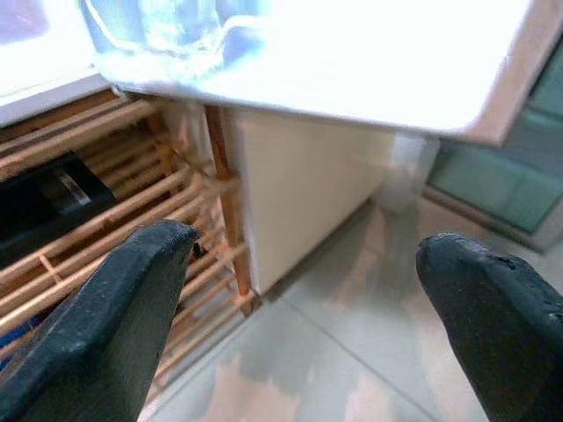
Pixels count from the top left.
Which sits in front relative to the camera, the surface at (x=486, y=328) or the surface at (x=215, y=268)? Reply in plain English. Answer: It looks like the surface at (x=486, y=328) is nearer.
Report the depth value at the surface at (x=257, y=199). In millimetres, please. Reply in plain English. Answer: Its depth is about 628 millimetres.
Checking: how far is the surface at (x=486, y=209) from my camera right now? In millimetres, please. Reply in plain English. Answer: About 1032 millimetres.
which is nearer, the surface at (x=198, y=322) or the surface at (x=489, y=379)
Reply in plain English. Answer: The surface at (x=489, y=379) is in front.
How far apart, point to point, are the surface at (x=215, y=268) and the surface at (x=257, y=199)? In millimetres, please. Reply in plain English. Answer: 174 millimetres or so.
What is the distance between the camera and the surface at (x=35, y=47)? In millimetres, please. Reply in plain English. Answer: The surface at (x=35, y=47) sits about 443 millimetres away.
